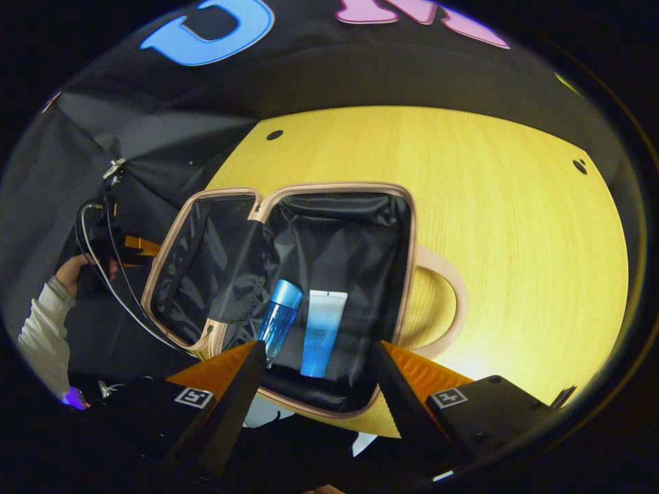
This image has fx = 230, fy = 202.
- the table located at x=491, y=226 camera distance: 11.3 inches
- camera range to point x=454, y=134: 14.8 inches
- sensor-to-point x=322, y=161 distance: 17.7 inches
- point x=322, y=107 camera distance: 20.7 inches
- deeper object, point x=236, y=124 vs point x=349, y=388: point x=236, y=124
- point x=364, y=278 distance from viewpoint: 12.1 inches
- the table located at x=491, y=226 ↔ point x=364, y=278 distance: 9.2 inches
